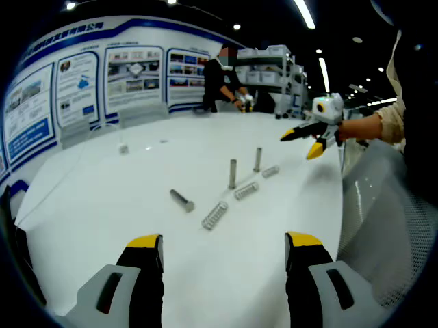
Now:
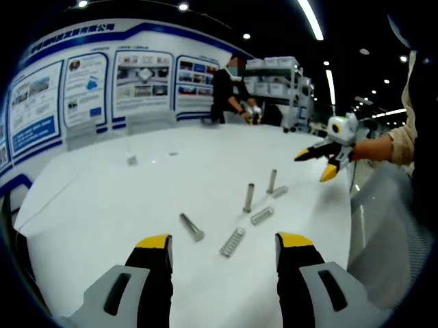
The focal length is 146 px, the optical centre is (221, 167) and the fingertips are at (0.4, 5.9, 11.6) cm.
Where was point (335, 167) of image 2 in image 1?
[321, 144]
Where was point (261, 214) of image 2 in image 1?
[244, 189]
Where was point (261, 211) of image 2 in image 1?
[245, 186]
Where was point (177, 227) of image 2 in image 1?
[168, 203]
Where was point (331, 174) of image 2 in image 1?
[318, 152]
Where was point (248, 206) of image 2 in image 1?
[233, 183]
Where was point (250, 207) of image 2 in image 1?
[235, 184]
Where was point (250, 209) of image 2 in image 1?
[234, 186]
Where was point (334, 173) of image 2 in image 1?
[320, 151]
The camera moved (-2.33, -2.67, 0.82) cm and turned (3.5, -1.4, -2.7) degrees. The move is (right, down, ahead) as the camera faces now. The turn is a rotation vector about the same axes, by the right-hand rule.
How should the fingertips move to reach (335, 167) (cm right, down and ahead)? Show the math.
In image 1: (321, 144)
Lens distortion: too large to triangulate
Estimated depth ≈ 22.9 cm
Right of the camera ≈ 22.8 cm
Down from the camera ≈ -0.1 cm
Offset = (right, down, depth) - fingertips = (22.8, -0.1, 22.9) - (0.4, 5.9, 11.6) = (22.4, -6.0, 11.3) cm
Would closing now pinch that exact spot? no
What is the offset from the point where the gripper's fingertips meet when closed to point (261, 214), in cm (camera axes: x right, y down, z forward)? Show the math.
In image 1: (244, 189)
Lens distortion: too large to triangulate
Estimated depth ≈ 25.1 cm
Right of the camera ≈ 7.2 cm
Down from the camera ≈ 8.6 cm
Offset = (right, down, depth) - fingertips = (7.2, 8.6, 25.1) - (0.4, 5.9, 11.6) = (6.8, 2.7, 13.5) cm
Would closing now pinch that exact spot? no
